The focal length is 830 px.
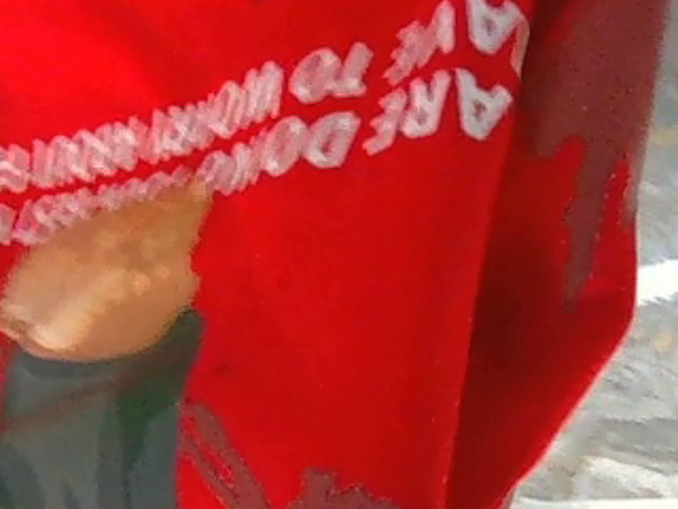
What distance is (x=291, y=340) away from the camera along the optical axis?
10.9 cm

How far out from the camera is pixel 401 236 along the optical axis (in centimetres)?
10.2

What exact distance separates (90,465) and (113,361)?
0.017 m

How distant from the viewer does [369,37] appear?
0.421 ft

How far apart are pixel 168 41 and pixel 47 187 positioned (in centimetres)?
3.9

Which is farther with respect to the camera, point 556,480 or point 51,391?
point 556,480

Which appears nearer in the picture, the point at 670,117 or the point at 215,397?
the point at 215,397

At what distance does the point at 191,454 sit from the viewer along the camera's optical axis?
0.114 meters

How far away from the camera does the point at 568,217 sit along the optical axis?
0.121m

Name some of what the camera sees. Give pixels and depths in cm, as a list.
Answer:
- t-shirt [193, 119]: 15.1 cm

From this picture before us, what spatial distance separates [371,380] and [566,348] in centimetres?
3.7

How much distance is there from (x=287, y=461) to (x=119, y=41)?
0.320ft

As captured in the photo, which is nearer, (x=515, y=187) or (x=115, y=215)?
(x=515, y=187)

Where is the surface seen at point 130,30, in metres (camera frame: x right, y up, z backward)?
(-0.039, 0.042, -0.163)

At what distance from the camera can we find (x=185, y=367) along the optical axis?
122 millimetres

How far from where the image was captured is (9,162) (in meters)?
0.176

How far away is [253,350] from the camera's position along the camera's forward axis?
0.114m

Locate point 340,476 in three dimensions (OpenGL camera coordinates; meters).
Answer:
(0.000, -0.026, -0.095)
